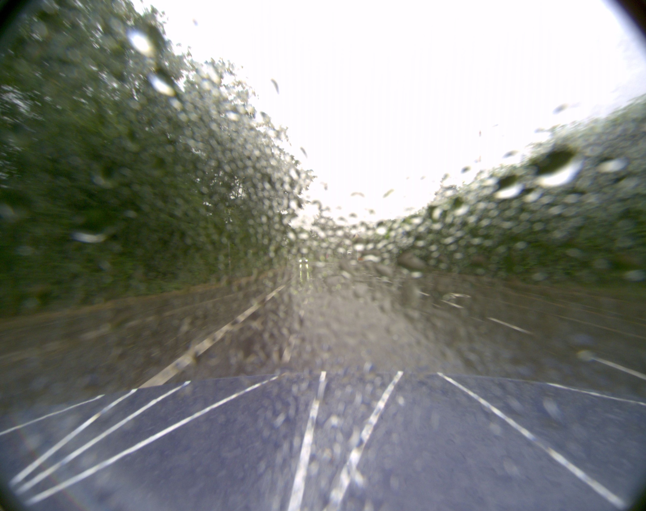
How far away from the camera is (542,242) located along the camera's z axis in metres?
7.71

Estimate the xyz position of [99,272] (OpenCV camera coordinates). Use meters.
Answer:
(-6.60, 0.41, 6.67)

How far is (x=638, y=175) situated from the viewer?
5.05 meters

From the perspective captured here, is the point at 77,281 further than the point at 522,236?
No

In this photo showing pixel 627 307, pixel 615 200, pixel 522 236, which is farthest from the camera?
pixel 522 236

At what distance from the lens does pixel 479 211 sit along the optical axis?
34.5 ft

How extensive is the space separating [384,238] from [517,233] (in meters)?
17.9

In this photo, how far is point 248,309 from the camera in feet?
24.4

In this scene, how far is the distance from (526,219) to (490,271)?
3227 millimetres

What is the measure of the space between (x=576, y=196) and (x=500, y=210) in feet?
6.62

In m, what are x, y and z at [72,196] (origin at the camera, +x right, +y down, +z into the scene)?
(-7.37, -1.79, 6.64)

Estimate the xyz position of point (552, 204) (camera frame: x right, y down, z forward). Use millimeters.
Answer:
(7339, -1719, 7293)

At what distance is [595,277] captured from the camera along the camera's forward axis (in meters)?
6.39

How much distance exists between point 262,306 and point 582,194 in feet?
33.0

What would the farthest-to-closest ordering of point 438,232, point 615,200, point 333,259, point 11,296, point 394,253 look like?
point 333,259 → point 394,253 → point 438,232 → point 615,200 → point 11,296

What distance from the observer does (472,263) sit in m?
11.7

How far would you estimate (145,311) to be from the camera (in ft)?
21.5

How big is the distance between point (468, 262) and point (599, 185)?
6333mm

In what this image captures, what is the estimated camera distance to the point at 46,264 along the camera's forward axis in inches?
219

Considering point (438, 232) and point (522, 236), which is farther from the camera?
point (438, 232)

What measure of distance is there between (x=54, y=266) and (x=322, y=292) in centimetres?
828

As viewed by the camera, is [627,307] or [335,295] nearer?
[627,307]

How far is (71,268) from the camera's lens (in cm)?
604
